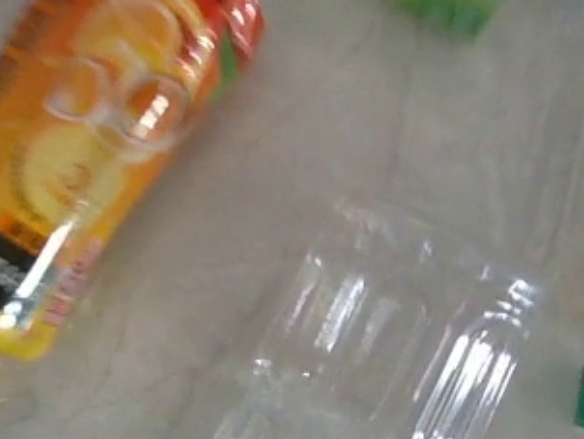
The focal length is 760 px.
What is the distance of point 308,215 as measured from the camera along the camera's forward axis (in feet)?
0.844

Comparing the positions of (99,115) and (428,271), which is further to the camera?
(428,271)

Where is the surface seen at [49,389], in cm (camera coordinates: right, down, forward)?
(-7.8, 5.4, 24.4)

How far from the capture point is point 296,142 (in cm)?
26.0

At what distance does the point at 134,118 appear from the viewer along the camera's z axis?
204 mm

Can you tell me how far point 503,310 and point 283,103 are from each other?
102 millimetres

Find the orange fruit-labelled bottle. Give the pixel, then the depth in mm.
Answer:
(58,134), 196 mm

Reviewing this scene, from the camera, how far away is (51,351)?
24.6 centimetres

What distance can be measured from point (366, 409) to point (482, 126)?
104mm

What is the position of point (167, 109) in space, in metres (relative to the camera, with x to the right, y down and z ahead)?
(-0.034, -0.031, 0.209)

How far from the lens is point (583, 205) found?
0.263 meters

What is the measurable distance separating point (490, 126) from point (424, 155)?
0.085ft

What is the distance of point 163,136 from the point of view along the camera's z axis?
0.212 meters

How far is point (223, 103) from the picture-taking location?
0.855 ft

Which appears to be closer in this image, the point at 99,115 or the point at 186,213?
the point at 99,115

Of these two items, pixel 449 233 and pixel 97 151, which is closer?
pixel 97 151

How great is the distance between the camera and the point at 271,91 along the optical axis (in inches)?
10.32

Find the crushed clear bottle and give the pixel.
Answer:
[358,434]

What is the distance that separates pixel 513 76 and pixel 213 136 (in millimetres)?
108
